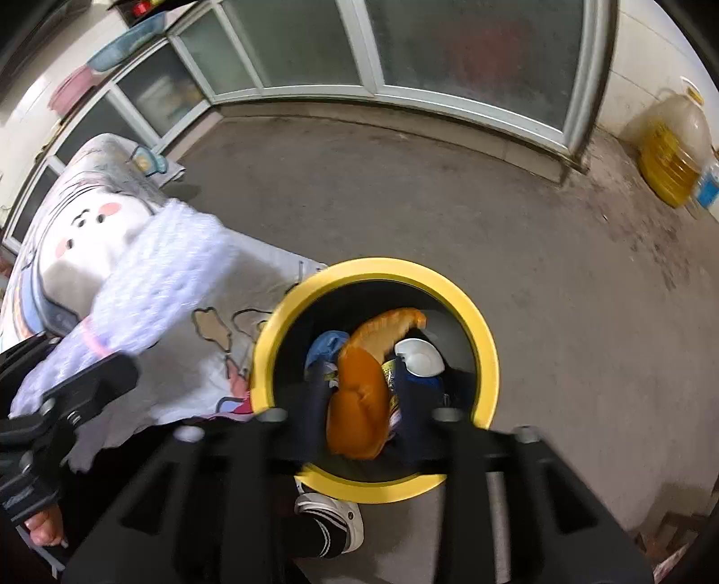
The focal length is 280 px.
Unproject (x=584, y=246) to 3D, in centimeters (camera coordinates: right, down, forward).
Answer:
(57.0, -11.8, 52.3)

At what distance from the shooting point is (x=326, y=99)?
84.1cm

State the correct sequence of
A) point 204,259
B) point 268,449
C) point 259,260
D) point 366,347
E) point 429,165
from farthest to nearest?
point 429,165, point 259,260, point 366,347, point 204,259, point 268,449

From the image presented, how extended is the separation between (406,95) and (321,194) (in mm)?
402

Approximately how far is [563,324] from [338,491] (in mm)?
544

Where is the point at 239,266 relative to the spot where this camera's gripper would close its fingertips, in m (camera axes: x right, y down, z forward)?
(-0.128, -0.064, 0.141)

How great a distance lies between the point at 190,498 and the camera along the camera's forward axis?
4.1cm

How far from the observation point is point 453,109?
0.60 metres

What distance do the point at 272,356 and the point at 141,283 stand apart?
24.4cm

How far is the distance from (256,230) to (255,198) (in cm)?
15.0

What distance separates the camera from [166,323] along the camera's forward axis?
3.63 inches

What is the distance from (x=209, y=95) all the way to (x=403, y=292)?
163.7 centimetres

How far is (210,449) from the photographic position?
0.203 ft

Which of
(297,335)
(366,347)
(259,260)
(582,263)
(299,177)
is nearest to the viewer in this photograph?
(366,347)

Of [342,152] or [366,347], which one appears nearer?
[366,347]

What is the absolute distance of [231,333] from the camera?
0.27m

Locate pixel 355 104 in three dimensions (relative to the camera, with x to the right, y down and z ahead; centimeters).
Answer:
(-1.6, -65.7, 80.4)

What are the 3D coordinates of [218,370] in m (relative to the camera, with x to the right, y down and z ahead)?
(-0.134, 0.074, 0.229)

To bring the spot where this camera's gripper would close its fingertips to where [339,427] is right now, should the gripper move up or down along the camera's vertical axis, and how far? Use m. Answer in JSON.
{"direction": "down", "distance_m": 0.018}

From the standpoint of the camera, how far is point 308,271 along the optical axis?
1.182 ft

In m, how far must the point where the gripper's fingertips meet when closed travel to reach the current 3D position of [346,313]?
0.25

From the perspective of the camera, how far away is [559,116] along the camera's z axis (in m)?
0.43

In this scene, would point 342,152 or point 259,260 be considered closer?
point 259,260

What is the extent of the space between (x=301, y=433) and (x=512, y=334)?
1.784 ft

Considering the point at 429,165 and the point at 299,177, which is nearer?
the point at 429,165

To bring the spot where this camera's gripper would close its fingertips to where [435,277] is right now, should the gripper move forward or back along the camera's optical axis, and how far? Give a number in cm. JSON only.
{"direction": "forward", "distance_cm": 16.6}

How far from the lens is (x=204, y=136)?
1250 mm
